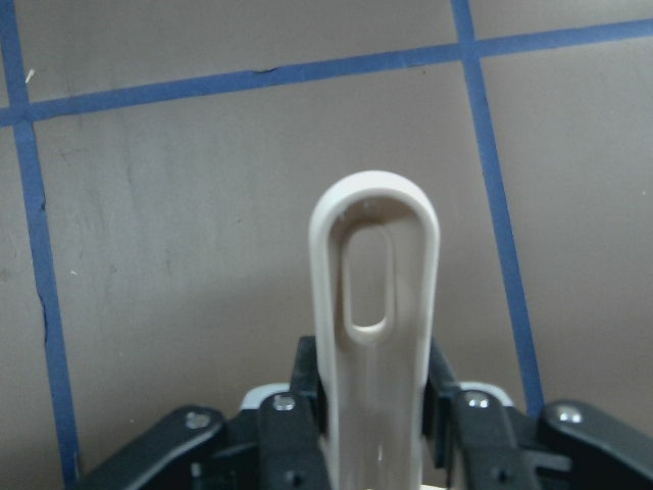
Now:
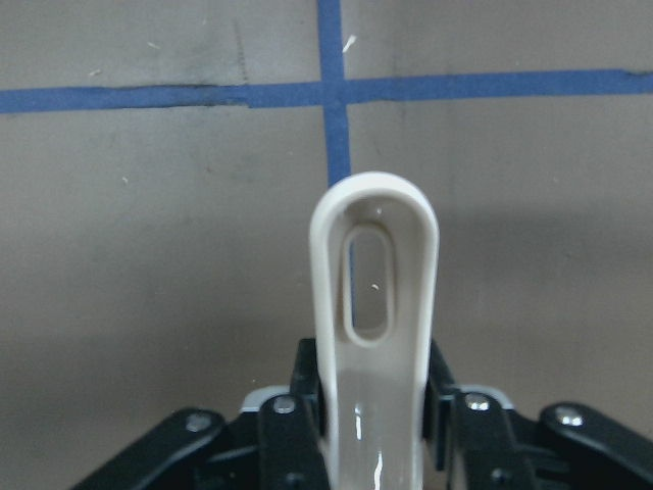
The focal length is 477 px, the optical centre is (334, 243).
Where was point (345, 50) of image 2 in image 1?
[27, 81]
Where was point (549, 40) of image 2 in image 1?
[188, 56]
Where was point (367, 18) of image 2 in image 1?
[43, 56]
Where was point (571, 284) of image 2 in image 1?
[247, 245]
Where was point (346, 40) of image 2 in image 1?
[27, 73]
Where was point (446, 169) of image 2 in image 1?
[123, 163]
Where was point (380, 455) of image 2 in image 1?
moved
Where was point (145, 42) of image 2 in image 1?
out of view
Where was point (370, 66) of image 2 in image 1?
[49, 90]
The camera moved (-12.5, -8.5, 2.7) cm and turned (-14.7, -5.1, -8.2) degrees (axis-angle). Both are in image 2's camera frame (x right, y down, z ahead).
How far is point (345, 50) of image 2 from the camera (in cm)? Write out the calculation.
In image 1: (27, 81)
Lens distortion: small
Corrected for the turn = (27, 81) rotated by (14.7, 5.1, 8.2) degrees = (83, -104)
Disparity in x = 83 − 345 = -262 px
Pixels from centre = 83 − 334 = -251 px
Depth = (focal length × move right − pixels from centre × move ahead) / disparity = (477 × (-12.5) − (-251) × 2.7) / (-262) = (-5962.5 − (-677.7)) / (-262) = -5284.8 / (-262) = 20.2 cm
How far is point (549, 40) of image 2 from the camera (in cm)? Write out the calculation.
In image 1: (188, 56)
Lens distortion: small
Corrected for the turn = (188, 56) rotated by (14.7, 5.1, 8.2) degrees = (256, -118)
Disparity in x = 256 − 549 = -293 px
Pixels from centre = 256 − 334 = -78 px
Depth = (focal length × move right − pixels from centre × move ahead) / disparity = (477 × (-12.5) − (-78) × 2.7) / (-293) = (-5962.5 − (-210.6)) / (-293) = -5751.9 / (-293) = 19.6 cm
